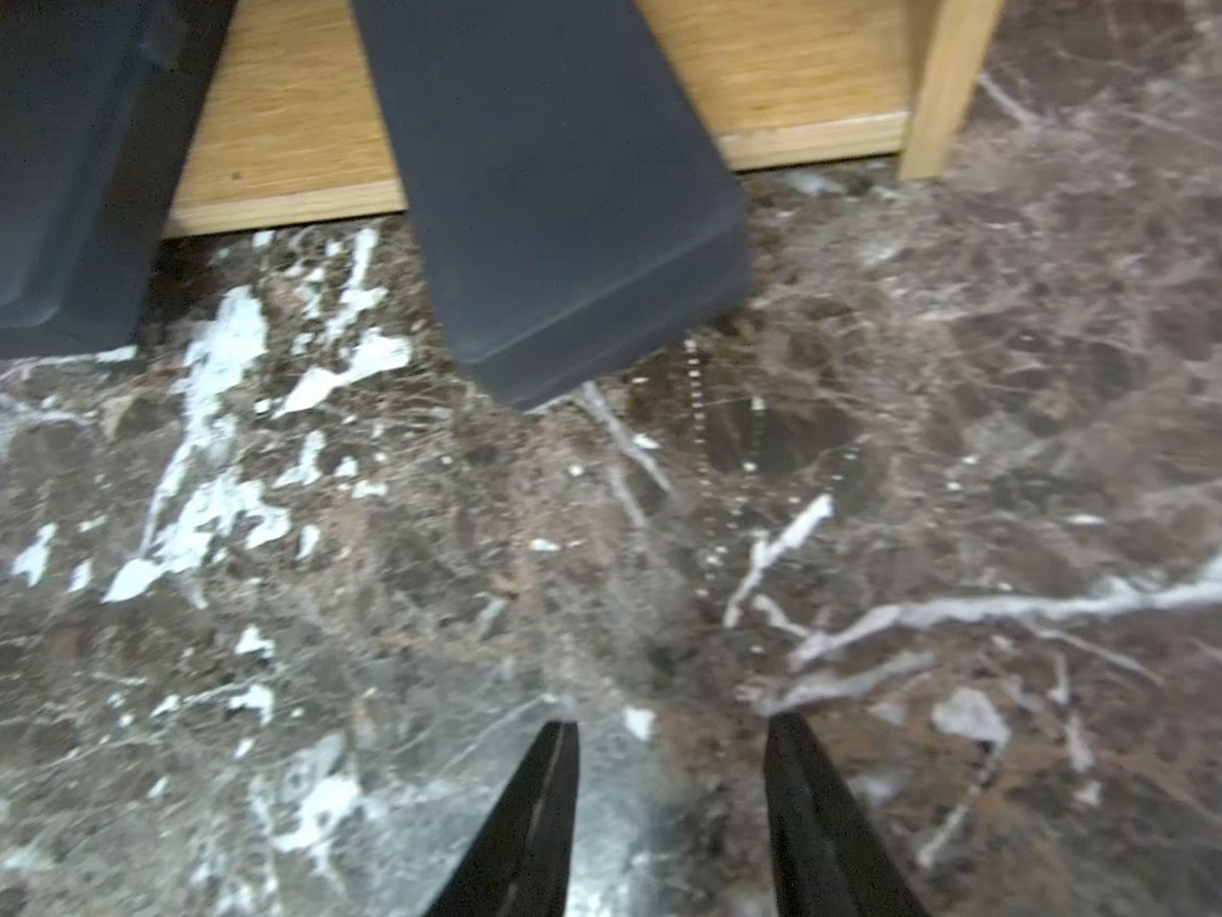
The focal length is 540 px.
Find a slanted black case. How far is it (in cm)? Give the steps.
Pixel: (555, 183)
Edges: (404, 191), (698, 113)
Apparent size = √((698 - 404)² + (191 - 113)²) = 304 px
Actual size ≈ 7.1 cm
Depth = focal length · actual size / apparent size = 540 · 7.1 / 304 = 12.6 cm
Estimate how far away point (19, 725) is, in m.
0.166
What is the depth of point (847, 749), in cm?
11.9
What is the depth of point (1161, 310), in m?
0.128
